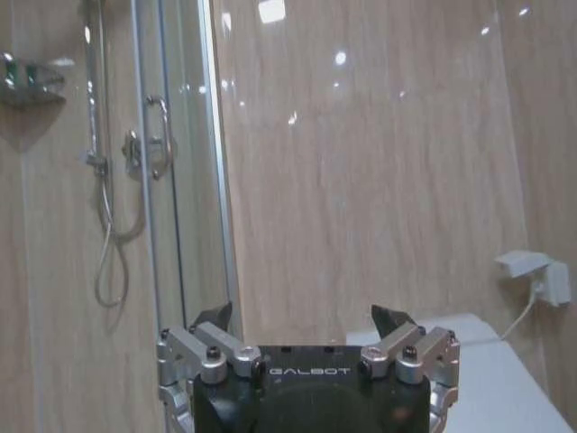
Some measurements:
**Question:** What's the depth to pixel (348, 293), in centimetres?
**Answer:** Around 103.3 cm

**Question:** For this image, determine the depth of pixel (123, 115). (Unit: centimetres)
**Answer:** Around 109.2 cm

**Question:** please estimate depth for pixel (50, 376)
(Unit: centimetres)
**Answer:** Around 107.6 cm

**Question:** Estimate the true distance between pixel (46, 43) and pixel (123, 115). (Unit: centimetres)
**Answer:** Around 36.5 cm

**Question:** Determine the distance from pixel (50, 376) to pixel (261, 243). (Unit: centimetres)
**Answer:** Around 87.2 cm

**Question:** How far does the camera sit from pixel (261, 243), in centimetres?
**Answer:** Around 106.4 cm

